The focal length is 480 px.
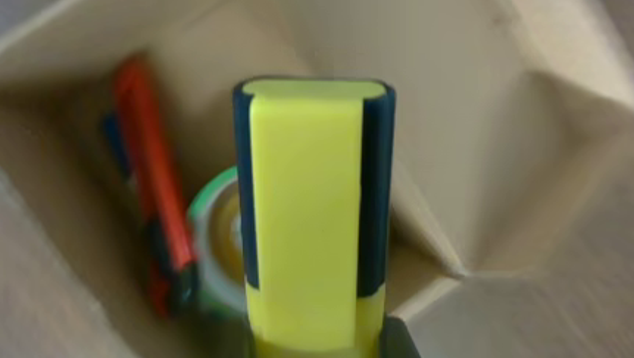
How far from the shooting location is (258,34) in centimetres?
29.4

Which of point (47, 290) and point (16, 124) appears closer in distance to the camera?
point (16, 124)

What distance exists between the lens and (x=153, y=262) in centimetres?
26.3

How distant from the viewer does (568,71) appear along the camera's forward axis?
0.867 feet

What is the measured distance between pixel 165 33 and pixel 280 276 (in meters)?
0.25

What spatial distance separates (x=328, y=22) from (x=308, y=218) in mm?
212

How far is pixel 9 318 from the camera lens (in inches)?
11.48

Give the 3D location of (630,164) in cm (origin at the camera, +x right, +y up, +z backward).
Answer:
(21.7, 1.0, -32.6)

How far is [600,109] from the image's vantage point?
26.4 cm

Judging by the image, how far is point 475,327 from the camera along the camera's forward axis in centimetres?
32.2

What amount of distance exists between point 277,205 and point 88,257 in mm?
176

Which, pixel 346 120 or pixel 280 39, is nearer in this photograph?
pixel 346 120

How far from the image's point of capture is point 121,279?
0.764ft

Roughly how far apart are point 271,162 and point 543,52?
249 mm

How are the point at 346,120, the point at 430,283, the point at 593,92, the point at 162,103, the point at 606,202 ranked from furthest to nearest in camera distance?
the point at 606,202
the point at 162,103
the point at 593,92
the point at 430,283
the point at 346,120

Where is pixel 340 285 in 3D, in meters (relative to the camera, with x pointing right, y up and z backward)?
(0.004, -0.017, -0.076)

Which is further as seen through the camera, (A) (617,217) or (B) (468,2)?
(A) (617,217)

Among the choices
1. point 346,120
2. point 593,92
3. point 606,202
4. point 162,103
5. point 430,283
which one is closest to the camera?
point 346,120

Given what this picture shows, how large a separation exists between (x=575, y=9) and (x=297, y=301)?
0.24 metres

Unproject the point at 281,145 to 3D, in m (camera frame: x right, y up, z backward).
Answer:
(-0.005, 0.005, -0.070)

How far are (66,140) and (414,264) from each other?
0.20 meters

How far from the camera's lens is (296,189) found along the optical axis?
0.07 metres

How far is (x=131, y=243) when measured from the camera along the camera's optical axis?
26.8cm
